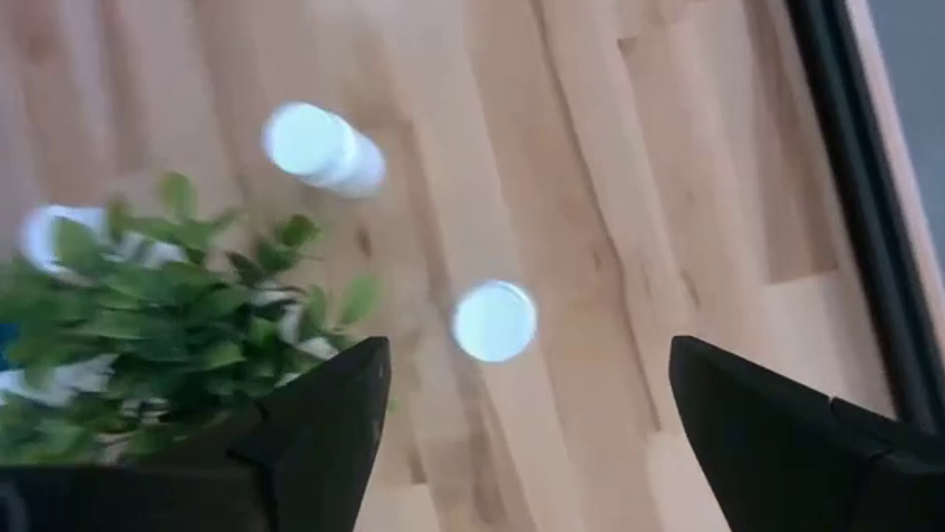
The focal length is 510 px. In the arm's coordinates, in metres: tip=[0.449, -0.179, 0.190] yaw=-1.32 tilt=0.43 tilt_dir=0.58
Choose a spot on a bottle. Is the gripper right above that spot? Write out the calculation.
Bottle: pixel (316, 147)
Going straight down, the gripper lands at: (560, 325)
Error right in the image ~ -0.117 m
Error up in the image ~ 0.090 m
Image right, in the arm's axes = (cos(yaw), sin(yaw)) = (cos(-1.32), sin(-1.32)) = (0.248, -0.969)
Image up, in the arm's axes = (-sin(yaw), cos(yaw)) = (0.969, 0.248)
Move = error right * image right + error up * image up = -0.117 * (0.248, -0.969) + 0.090 * (0.969, 0.248) = (0.058, 0.136) m
New position = tip + move = (0.449, -0.179) + (0.058, 0.136) = (0.507, -0.043) m
Distance to move = sqrt(0.058**2 + 0.136**2) = 0.148 m
Lined up (within 0.02 m)? 0.148 >= 0.02, so no
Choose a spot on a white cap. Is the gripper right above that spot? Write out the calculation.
White cap: pixel (495, 318)
Going straight down, the gripper lands at: (560, 325)
Error right in the image ~ -0.029 m
Error up in the image ~ 0.006 m
Image right, in the arm's axes = (cos(yaw), sin(yaw)) = (cos(-1.32), sin(-1.32)) = (0.248, -0.969)
Image up, in the arm's axes = (-sin(yaw), cos(yaw)) = (0.969, 0.248)
Move = error right * image right + error up * image up = -0.029 * (0.248, -0.969) + 0.006 * (0.969, 0.248) = (-0.001, 0.030) m
New position = tip + move = (0.449, -0.179) + (-0.001, 0.030) = (0.448, -0.149) m
Distance to move = sqrt((-0.001)**2 + 0.030**2) = 0.030 m
Lined up (within 0.02 m)? 0.030 >= 0.02, so no
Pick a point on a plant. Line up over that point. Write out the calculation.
Plant: pixel (191, 325)
Going straight down, the gripper lands at: (560, 325)
Error right in the image ~ -0.148 m
Error up in the image ~ 0.004 m
Image right, in the arm's axes = (cos(yaw), sin(yaw)) = (cos(-1.32), sin(-1.32)) = (0.248, -0.969)
Image up, in the arm's axes = (-sin(yaw), cos(yaw)) = (0.969, 0.248)
Move = error right * image right + error up * image up = -0.148 * (0.248, -0.969) + 0.004 * (0.969, 0.248) = (-0.033, 0.144) m
New position = tip + move = (0.449, -0.179) + (-0.033, 0.144) = (0.416, -0.035) m
Distance to move = sqrt((-0.033)**2 + 0.144**2) = 0.148 m
Lined up before moving (within 0.02 m)? 0.148 >= 0.02, so no
